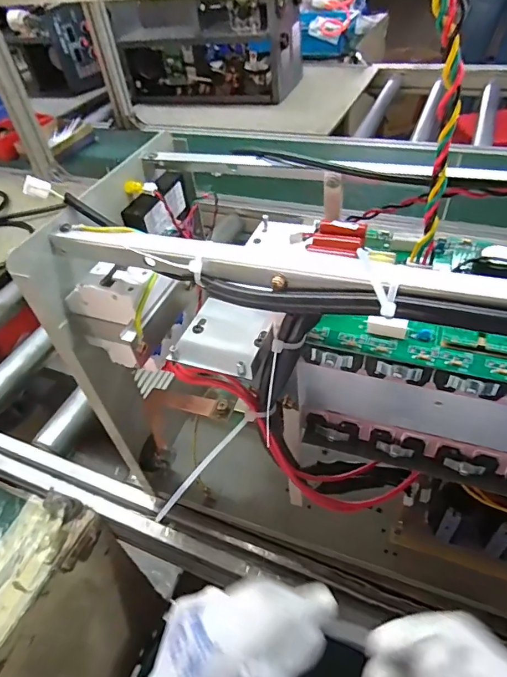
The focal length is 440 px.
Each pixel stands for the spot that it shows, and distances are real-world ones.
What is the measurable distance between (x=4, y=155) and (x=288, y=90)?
89.2 cm

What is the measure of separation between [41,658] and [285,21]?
157.2 cm

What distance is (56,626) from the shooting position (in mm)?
439

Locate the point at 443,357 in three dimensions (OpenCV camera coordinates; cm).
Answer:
(10.4, 1.1, 23.9)

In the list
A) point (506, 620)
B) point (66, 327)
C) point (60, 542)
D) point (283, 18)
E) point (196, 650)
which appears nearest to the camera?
point (196, 650)

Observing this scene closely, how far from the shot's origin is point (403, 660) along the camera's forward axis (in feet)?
0.754

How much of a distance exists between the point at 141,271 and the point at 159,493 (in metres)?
0.260

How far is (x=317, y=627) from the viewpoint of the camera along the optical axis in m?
0.271

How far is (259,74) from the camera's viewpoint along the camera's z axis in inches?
55.96

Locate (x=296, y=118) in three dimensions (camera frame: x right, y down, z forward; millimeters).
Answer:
(125, -630, 1277)

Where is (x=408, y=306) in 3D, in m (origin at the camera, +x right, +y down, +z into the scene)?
(0.073, -0.015, 0.208)

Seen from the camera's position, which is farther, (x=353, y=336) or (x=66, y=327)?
(x=66, y=327)

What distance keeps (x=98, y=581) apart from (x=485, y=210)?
2.793ft

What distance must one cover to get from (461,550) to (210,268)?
333 millimetres

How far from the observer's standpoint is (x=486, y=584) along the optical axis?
37.2 cm

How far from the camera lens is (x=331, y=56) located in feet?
5.462

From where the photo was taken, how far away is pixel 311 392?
1.663 ft

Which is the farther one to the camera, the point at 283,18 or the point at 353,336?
the point at 283,18

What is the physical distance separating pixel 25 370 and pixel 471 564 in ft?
2.109

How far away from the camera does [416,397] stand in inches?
18.30

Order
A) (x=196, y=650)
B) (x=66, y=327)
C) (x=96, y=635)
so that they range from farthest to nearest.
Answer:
1. (x=96, y=635)
2. (x=66, y=327)
3. (x=196, y=650)

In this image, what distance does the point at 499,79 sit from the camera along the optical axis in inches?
57.27

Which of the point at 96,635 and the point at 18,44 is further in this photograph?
the point at 18,44
